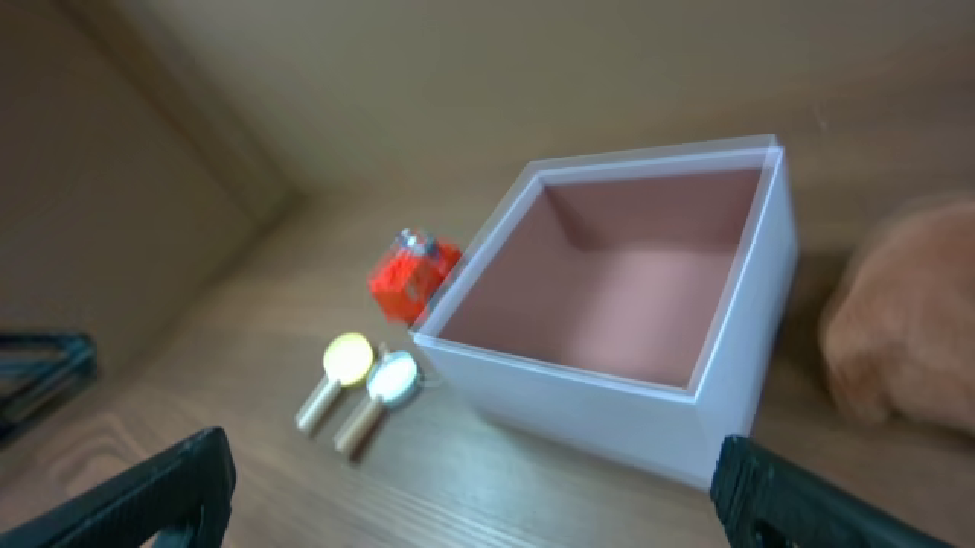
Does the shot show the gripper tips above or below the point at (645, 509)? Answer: Above.
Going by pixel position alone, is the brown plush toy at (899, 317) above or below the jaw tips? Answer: Above.
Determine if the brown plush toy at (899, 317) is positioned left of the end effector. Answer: No.
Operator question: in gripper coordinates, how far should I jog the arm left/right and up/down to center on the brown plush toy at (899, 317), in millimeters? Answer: Right by 185 mm, down by 38 mm.
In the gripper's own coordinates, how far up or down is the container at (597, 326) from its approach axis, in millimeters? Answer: Down by 131 mm.
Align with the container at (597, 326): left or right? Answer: Right.
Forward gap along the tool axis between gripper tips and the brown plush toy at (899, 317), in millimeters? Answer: 120 mm.
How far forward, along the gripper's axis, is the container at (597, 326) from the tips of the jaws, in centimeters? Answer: 26.8 cm.
